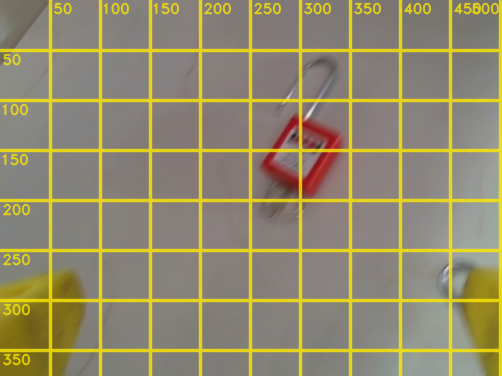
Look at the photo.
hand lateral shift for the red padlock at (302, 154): right: 23 millimeters
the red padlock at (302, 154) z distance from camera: 255 millimeters
